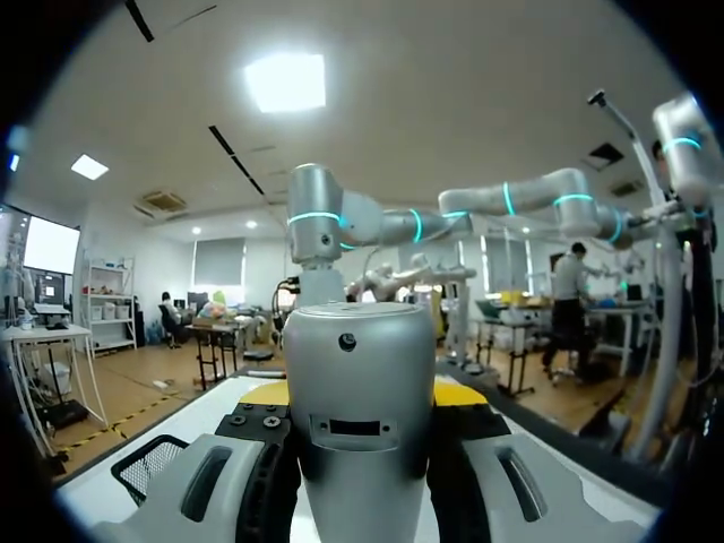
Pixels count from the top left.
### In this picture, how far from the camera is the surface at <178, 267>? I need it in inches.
roughly 166.7 inches

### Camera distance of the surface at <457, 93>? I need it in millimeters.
roughly 1479 millimeters

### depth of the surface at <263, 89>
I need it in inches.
roughly 50.9 inches

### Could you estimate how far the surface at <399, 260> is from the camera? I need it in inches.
roughly 201.2 inches

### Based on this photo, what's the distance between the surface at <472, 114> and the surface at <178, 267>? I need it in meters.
roughly 6.031 meters

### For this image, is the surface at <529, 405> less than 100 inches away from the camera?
yes

